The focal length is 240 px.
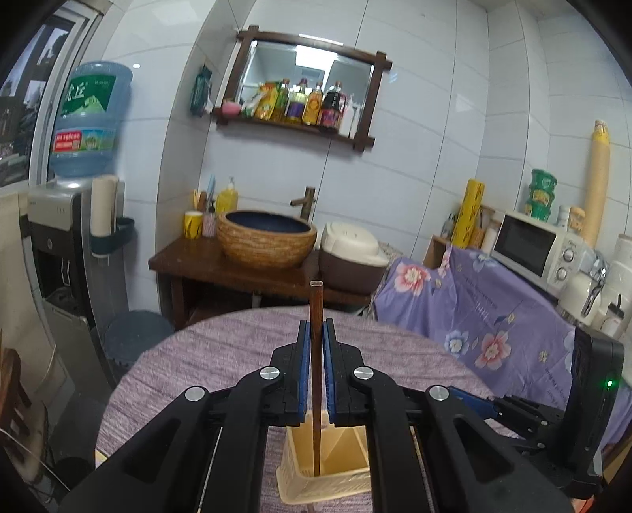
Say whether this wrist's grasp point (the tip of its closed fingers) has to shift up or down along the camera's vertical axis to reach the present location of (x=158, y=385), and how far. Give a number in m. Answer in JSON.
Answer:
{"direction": "down", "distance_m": 0.167}

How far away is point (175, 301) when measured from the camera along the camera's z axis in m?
0.782

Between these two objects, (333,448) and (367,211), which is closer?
(333,448)

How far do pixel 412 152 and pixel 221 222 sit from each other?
38.88 inches

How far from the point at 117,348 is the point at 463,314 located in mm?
1362

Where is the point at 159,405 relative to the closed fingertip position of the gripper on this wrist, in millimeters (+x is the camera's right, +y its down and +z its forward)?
(-245, 185, 141)

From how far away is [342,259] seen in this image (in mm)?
746

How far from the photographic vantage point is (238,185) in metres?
1.075

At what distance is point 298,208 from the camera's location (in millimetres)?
1151

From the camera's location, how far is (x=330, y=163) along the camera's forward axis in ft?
3.566

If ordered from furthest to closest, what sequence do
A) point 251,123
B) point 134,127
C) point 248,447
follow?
point 251,123 > point 134,127 > point 248,447

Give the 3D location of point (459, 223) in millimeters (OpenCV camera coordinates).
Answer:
(726, -209, 1073)

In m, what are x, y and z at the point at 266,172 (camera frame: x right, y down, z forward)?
(-0.235, -0.437, 1.068)

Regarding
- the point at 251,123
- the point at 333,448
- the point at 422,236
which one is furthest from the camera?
the point at 422,236

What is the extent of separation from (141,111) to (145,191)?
0.303m

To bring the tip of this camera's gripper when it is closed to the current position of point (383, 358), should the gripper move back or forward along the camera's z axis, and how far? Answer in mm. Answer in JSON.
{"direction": "forward", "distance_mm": 386}

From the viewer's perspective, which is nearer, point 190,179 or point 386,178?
point 190,179

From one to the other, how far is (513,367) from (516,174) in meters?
0.925

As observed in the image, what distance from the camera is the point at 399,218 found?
1228 millimetres

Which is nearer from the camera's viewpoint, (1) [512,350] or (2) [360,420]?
(2) [360,420]

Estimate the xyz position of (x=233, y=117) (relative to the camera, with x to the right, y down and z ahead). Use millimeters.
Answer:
(-368, -652, 879)

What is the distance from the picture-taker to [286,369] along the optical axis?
0.082 metres

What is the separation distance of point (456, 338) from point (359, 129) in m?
1.048

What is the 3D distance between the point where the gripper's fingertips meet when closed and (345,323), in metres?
0.517

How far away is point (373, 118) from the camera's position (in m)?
1.015

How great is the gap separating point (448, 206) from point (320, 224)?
761 millimetres

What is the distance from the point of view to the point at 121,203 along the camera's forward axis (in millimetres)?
643
